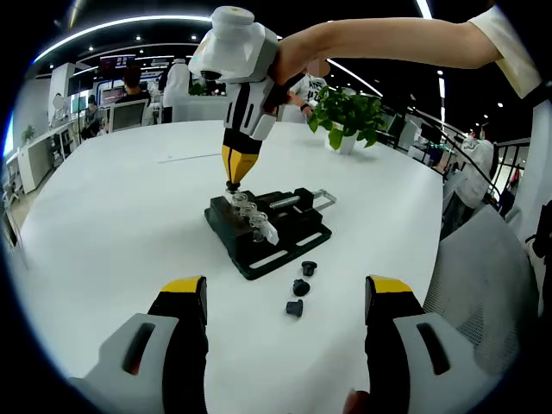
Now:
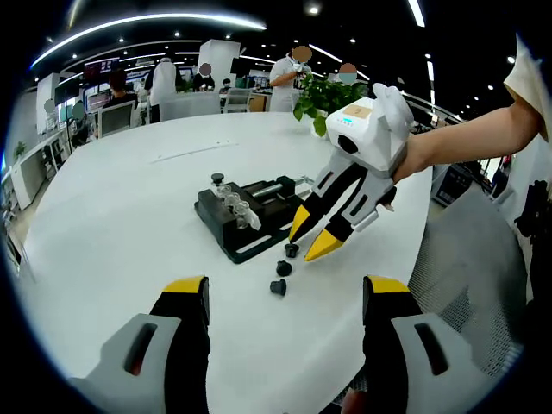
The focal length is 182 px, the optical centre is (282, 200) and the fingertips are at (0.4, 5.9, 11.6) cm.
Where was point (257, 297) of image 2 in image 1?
[271, 317]
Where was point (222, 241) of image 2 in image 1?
[234, 254]
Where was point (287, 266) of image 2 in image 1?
[305, 285]
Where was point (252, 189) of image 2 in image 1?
[267, 199]
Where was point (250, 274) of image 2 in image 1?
[264, 291]
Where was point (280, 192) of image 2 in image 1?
[297, 205]
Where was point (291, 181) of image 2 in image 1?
[309, 194]
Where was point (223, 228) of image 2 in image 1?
[237, 241]
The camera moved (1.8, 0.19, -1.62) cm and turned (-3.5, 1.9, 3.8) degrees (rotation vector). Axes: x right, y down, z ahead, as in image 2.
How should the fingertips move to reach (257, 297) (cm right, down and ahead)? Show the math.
In image 1: (271, 317)
Lens distortion: too large to triangulate
Depth: about 17.3 cm
Right of the camera: about -2.6 cm
Down from the camera: about 10.4 cm
Offset = (right, down, depth) - fingertips = (-2.6, 10.4, 17.3) - (0.4, 5.9, 11.6) = (-3.0, 4.5, 5.7) cm
If I closed now, would that point be between the fingertips? no
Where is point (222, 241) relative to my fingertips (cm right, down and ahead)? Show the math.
In image 1: (234, 254)
Lens distortion: too large to triangulate
Depth: about 21.6 cm
Right of the camera: about -7.5 cm
Down from the camera: about 5.2 cm
Offset = (right, down, depth) - fingertips = (-7.5, 5.2, 21.6) - (0.4, 5.9, 11.6) = (-7.9, -0.7, 10.0) cm
If I closed now, would that point be between the fingertips? no
